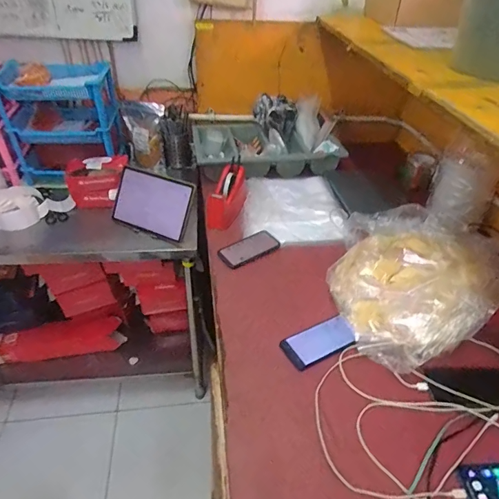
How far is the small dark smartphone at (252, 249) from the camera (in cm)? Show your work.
Edge pixels: (222, 261), (275, 237)
True size across the view: about 15.0 cm
Size in pixels = sqrt((275 - 222)^2 + (261 - 237)^2) = 58 px
Focal length: about 390 px
Depth = focal length * true size / size in pixels = 390 * 15.0 / 58 = 100.9 cm
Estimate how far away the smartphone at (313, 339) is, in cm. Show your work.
Edge pixels: (287, 358), (350, 325)
True size across the view: about 14.0 cm
Size in pixels = sqrt((350 - 287)^2 + (358 - 325)^2) = 71 px
Depth = focal length * true size / size in pixels = 390 * 14.0 / 71 = 76.9 cm
